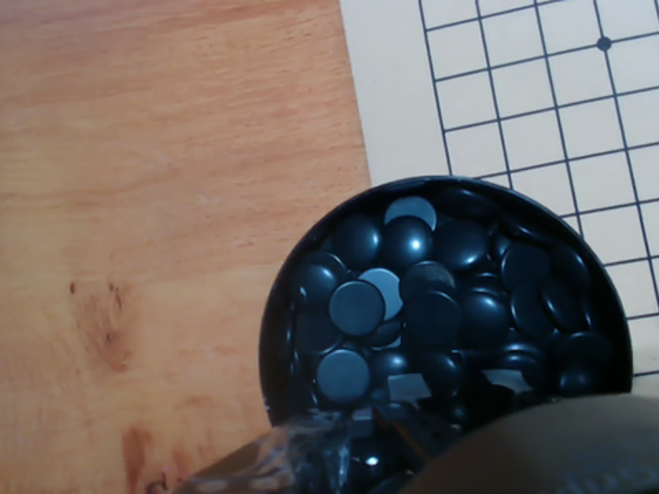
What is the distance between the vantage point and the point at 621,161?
0.835ft

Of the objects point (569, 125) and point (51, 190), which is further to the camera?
point (51, 190)

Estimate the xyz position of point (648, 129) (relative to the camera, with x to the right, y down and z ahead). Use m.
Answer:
(0.131, -0.048, 0.253)

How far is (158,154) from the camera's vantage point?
0.291 metres

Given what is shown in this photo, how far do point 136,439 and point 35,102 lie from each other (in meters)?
0.167

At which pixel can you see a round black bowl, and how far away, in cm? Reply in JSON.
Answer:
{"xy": [448, 323], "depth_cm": 22.5}

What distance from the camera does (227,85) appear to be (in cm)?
28.8

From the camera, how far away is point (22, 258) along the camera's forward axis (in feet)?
0.986

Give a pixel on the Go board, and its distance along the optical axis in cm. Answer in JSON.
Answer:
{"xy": [611, 124], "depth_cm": 25.6}

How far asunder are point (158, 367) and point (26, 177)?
11.2 cm

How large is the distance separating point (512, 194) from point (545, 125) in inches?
2.42

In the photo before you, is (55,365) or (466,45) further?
(55,365)

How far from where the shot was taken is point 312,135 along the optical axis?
0.279m

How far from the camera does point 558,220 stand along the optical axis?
0.213 m

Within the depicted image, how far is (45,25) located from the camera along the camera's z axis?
12.03 inches

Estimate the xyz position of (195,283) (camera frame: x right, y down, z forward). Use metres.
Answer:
(-0.061, 0.017, 0.284)

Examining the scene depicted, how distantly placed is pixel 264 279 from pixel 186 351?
0.161 ft

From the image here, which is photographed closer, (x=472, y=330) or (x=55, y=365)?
(x=472, y=330)

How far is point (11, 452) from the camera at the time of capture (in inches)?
11.63
